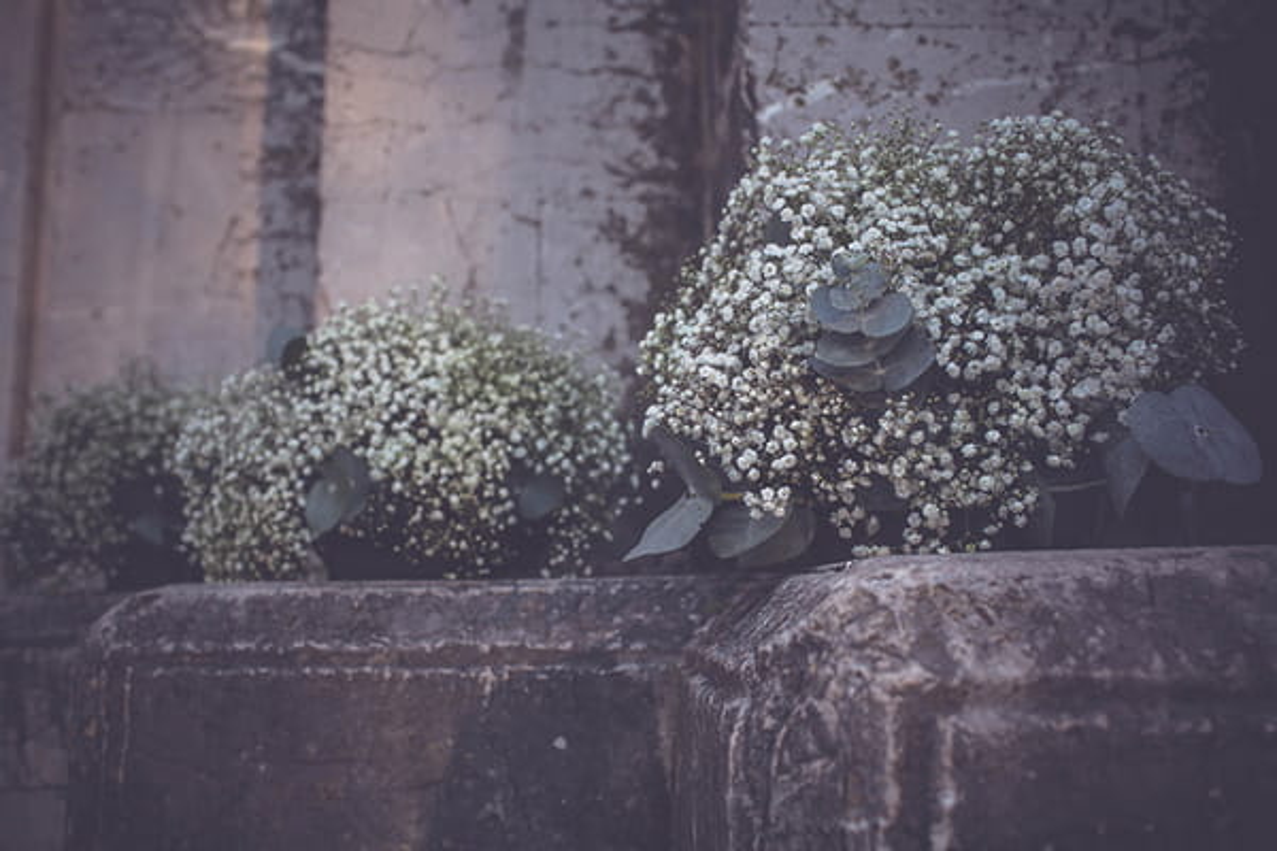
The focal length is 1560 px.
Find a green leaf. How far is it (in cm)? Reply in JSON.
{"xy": [1195, 437], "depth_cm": 62.5}
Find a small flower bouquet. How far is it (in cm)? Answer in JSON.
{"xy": [937, 341], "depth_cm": 67.1}
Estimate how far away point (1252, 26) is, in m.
0.884
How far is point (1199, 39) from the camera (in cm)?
89.4
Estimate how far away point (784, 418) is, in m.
0.673
